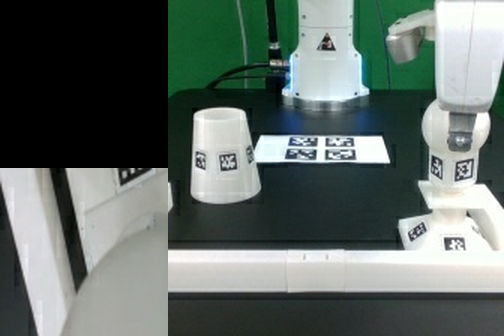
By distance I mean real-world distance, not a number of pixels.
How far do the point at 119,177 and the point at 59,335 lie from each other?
6.8 cm

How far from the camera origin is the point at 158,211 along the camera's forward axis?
13.1 centimetres

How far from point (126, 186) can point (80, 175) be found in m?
0.031

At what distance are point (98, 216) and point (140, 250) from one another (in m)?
0.067

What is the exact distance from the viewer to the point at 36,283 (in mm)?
179

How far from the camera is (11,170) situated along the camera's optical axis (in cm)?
16.8

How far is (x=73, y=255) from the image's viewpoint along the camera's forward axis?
20.5 centimetres

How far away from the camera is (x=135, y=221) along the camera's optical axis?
0.131 m

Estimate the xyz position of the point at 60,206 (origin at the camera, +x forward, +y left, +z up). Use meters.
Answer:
(0.200, 0.016, 0.018)

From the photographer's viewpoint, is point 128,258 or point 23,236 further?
point 23,236

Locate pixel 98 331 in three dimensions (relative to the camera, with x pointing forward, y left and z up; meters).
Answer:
(0.064, -0.003, -0.010)

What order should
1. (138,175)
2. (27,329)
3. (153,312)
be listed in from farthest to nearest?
(27,329) → (138,175) → (153,312)

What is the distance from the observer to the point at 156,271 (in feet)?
0.215

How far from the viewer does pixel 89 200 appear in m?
0.182

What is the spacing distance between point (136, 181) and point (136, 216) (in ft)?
0.130

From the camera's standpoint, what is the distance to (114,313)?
0.064 m

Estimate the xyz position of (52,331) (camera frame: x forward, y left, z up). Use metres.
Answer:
(0.184, 0.020, -0.029)

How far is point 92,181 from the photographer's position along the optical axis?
0.181 metres

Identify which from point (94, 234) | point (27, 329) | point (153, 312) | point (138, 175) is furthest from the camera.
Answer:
point (27, 329)

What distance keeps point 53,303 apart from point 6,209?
0.179 ft

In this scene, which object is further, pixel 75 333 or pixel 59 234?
pixel 59 234

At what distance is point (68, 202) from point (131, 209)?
74 mm

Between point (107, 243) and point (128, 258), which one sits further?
point (107, 243)
